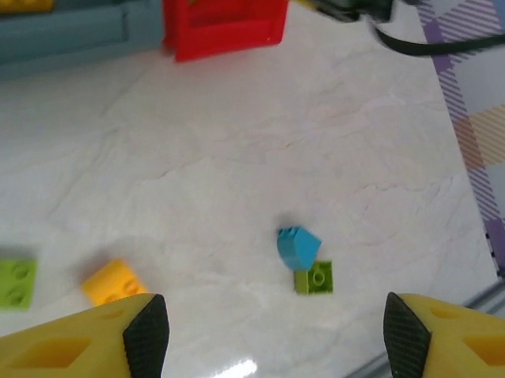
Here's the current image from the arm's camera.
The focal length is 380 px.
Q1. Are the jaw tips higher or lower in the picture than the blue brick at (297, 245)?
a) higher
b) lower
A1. b

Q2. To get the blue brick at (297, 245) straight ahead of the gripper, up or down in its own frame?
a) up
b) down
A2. b

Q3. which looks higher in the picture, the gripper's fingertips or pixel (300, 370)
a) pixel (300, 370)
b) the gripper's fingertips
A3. b

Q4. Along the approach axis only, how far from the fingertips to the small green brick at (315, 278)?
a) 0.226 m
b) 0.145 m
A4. a

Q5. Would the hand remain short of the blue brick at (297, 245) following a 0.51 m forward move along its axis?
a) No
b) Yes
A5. a

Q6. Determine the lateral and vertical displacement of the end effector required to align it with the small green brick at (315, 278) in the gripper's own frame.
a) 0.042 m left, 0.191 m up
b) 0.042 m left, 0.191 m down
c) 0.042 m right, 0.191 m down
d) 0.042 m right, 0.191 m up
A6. c

